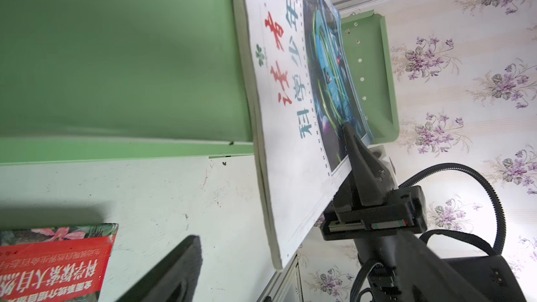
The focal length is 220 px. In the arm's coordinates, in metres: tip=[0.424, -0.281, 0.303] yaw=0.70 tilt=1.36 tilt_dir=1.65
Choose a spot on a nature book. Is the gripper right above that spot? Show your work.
Nature book: pixel (52, 261)
Going straight down, the gripper lands at: (284, 243)
Gap right in the picture ≈ 0.040 m (measured in the arm's xy plane; from this camera angle, the point appears left of the landing spot)
Gap up in the picture ≈ -0.019 m
Picture right, in the arm's axes = (cos(yaw), sin(yaw)) = (cos(0.70), sin(0.70)) = (0.765, 0.644)
Picture up, in the arm's axes = (-sin(yaw), cos(yaw)) = (-0.644, 0.765)
Move = gap right × picture right + gap up × picture up = 0.040 × (0.765, 0.644) + (-0.019) × (-0.644, 0.765) = (0.043, 0.011) m
Target = tip + move = (0.424, -0.281) + (0.043, 0.011) = (0.467, -0.270) m
Distance to move = √(0.043² + 0.011²) = 0.044 m
Lined up (within 0.02 m)? 0.044 ≥ 0.02, so no
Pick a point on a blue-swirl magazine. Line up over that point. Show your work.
Blue-swirl magazine: pixel (289, 117)
Going straight down, the gripper lands at: (284, 243)
Gap right in the picture ≈ 0.002 m
Gap up in the picture ≈ 0.060 m
Picture right, in the arm's axes = (cos(yaw), sin(yaw)) = (cos(0.70), sin(0.70)) = (0.765, 0.644)
Picture up, in the arm's axes = (-sin(yaw), cos(yaw)) = (-0.644, 0.765)
Move = gap right × picture right + gap up × picture up = 0.002 × (0.765, 0.644) + 0.060 × (-0.644, 0.765) = (-0.037, 0.047) m
Target = tip + move = (0.424, -0.281) + (-0.037, 0.047) = (0.387, -0.234) m
Distance to move = √((-0.037)² + 0.047²) = 0.060 m
Lined up to begin with (within 0.02 m)? 0.060 ≥ 0.02, so no
